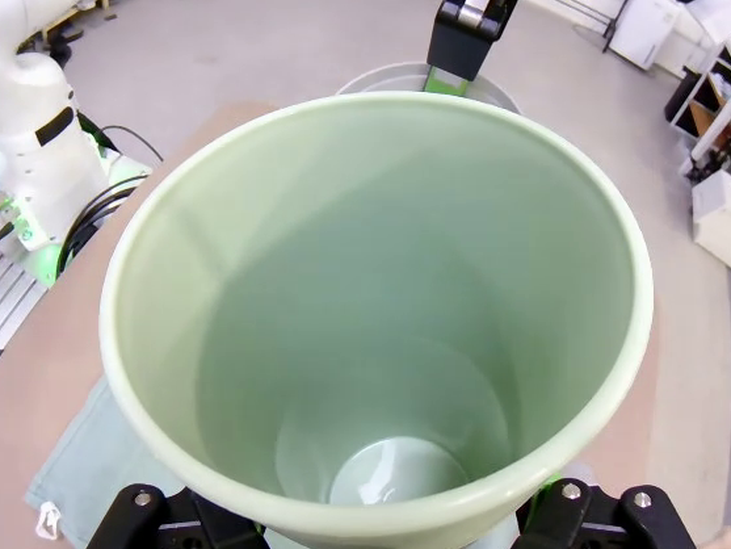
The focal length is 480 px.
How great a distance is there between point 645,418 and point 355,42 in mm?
2362

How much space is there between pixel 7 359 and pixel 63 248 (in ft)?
0.737

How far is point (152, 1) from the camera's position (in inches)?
94.07

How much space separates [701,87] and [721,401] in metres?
1.933

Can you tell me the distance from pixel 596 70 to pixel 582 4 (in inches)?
31.65

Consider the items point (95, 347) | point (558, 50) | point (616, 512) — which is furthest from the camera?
point (558, 50)

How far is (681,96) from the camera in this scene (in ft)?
7.662

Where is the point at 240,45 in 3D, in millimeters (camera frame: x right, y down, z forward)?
(-641, -1161, 2176)

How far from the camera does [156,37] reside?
216.8cm

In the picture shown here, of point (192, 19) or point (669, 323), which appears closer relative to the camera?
point (669, 323)

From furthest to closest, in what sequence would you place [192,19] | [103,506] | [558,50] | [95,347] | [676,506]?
[558,50] > [192,19] > [676,506] > [95,347] > [103,506]

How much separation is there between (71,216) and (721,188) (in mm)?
2334

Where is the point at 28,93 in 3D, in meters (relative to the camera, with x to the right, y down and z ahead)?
(-0.367, -0.196, 0.398)

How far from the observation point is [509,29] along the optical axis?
270.4cm

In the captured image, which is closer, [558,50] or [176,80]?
[176,80]

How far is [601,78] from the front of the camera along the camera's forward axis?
8.462ft

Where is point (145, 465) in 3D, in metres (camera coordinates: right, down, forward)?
(-0.170, 0.145, 0.318)

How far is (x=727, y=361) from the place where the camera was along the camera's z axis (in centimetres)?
152.8

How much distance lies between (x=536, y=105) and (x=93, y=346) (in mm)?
2334

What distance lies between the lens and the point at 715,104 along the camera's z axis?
2181mm

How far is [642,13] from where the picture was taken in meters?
2.550

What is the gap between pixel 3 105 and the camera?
0.385 meters
